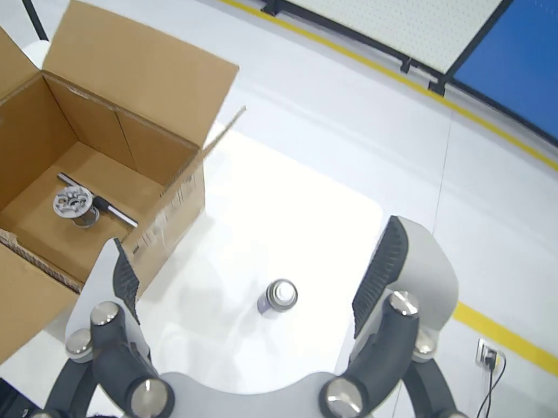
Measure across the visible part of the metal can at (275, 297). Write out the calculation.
Real size: about 4.2 cm
Endpoints: (269, 284), (283, 312)
Size in pixels = sqrt((283 - 269)^2 + (312 - 284)^2) = 31 px
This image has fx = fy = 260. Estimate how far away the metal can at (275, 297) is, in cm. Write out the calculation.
Depth = focal length * real size / size in pixels = 260 * 4.2 / 31 = 35.2 cm
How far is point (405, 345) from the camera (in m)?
0.066
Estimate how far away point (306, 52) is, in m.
1.877
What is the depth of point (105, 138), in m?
0.463
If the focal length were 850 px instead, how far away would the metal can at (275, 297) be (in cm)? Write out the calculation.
Depth = focal length * real size / size in pixels = 850 * 4.2 / 31 = 115.2 cm
